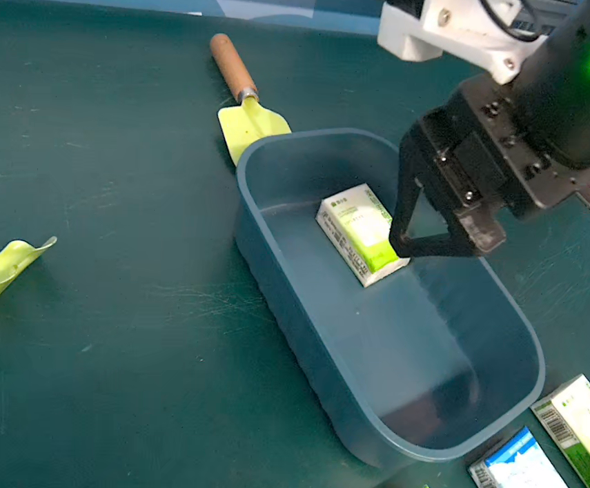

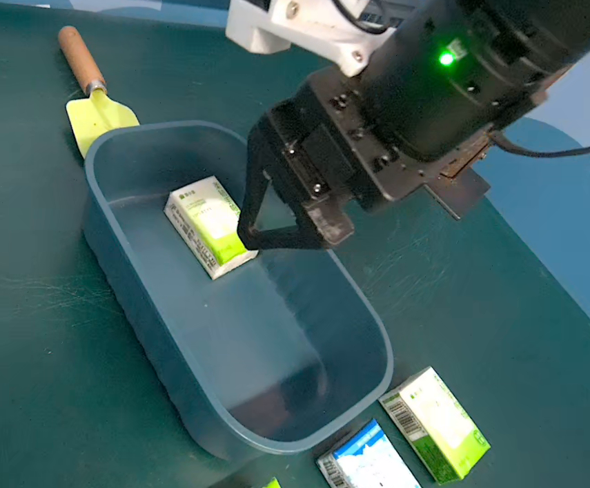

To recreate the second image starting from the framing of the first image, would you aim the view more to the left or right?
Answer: Right
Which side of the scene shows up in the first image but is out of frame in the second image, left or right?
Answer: Left
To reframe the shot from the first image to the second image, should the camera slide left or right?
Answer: Right
